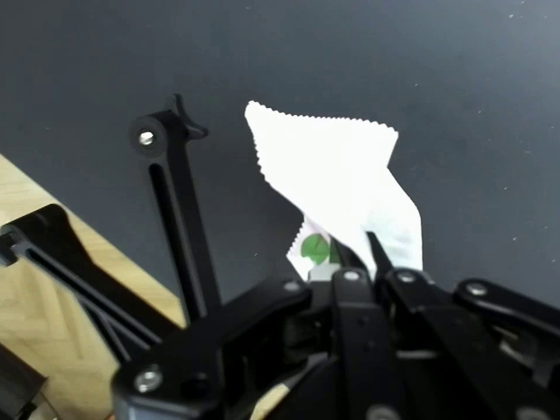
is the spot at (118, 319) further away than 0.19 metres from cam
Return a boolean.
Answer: true
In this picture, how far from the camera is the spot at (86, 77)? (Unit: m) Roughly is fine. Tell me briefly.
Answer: Around 0.49 metres.
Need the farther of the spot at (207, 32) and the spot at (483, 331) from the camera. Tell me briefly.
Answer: The spot at (207, 32) is deeper.
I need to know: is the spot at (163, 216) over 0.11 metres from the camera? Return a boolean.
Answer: true
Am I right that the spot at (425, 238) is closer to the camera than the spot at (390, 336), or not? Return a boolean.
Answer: false
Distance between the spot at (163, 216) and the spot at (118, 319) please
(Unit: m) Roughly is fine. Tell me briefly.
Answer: It's about 0.13 metres.
